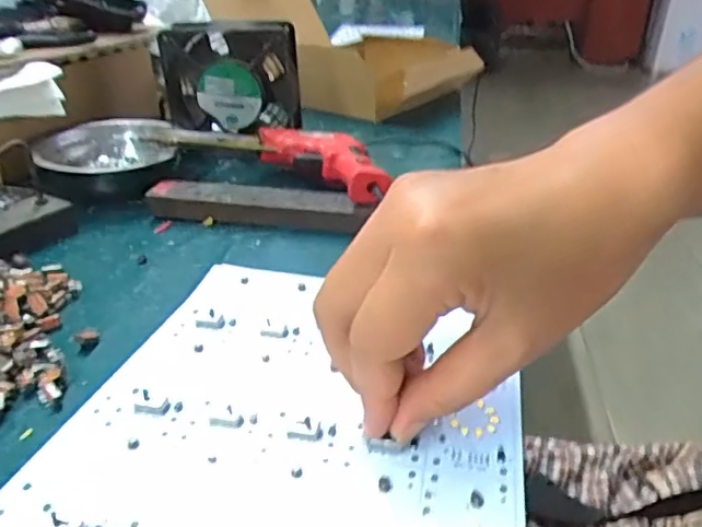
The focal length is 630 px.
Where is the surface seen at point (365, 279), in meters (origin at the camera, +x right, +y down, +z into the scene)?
(0.005, 0.005, 0.209)

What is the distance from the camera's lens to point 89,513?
8.22 inches

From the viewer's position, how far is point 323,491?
0.721ft

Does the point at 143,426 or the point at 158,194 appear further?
the point at 158,194

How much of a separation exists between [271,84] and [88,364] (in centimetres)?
33.9

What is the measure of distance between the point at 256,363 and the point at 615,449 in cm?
25.1

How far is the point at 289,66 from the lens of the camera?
58.1 centimetres

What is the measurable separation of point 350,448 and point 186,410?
0.069m

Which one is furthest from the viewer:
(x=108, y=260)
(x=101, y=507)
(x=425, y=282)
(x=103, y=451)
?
(x=108, y=260)

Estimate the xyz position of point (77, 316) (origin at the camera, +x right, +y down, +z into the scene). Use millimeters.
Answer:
(-163, 32, 373)

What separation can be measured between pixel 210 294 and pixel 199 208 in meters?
0.170

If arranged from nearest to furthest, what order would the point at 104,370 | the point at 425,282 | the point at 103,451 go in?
1. the point at 425,282
2. the point at 103,451
3. the point at 104,370

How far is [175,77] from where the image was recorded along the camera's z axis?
578 millimetres

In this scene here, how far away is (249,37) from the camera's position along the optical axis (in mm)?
551

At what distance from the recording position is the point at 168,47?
561 millimetres

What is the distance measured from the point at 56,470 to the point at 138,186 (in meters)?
0.321

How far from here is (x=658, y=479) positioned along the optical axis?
363mm

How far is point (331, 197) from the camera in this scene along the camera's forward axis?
476 mm

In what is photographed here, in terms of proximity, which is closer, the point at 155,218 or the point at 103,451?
the point at 103,451

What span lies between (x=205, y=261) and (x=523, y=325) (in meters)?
0.273

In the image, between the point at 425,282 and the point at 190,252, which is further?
the point at 190,252

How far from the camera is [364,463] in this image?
0.756 feet

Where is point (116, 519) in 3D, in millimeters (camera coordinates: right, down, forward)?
(-77, 85, 207)
